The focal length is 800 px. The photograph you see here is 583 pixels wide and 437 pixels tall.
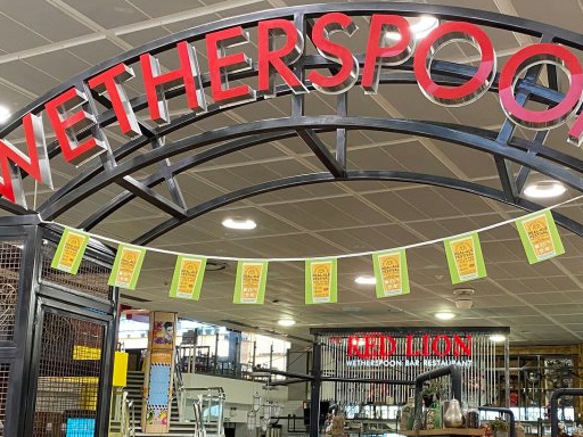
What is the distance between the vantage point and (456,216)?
8.36m

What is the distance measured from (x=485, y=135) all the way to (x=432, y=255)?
6765mm

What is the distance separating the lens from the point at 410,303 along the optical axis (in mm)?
13231

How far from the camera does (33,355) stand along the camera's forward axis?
11.9ft

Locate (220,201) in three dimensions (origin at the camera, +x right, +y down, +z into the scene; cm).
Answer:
(-37, -8, 430)

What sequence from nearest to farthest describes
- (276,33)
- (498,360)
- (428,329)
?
(276,33), (428,329), (498,360)

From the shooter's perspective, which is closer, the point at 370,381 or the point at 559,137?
the point at 559,137

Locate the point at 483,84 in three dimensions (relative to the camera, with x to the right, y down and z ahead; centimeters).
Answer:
(77, -53, 320)

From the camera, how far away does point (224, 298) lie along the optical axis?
44.5ft

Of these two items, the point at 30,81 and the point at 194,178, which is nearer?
the point at 30,81

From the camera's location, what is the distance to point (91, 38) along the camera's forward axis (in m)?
5.05

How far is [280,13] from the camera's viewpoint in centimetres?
348

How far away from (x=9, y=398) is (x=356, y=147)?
3.72 metres

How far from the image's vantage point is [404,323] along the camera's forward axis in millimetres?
15550

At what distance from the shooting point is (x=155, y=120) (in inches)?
150

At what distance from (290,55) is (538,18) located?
5.69ft

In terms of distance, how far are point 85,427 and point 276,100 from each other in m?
2.68

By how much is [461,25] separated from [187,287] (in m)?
1.89

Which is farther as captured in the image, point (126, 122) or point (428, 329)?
point (428, 329)

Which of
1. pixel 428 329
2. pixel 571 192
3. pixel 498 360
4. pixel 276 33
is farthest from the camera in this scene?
pixel 498 360

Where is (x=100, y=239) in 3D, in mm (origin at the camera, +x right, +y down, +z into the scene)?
(-958, 113, 4138)

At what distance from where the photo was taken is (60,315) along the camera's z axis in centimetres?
394

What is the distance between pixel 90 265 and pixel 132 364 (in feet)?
37.9
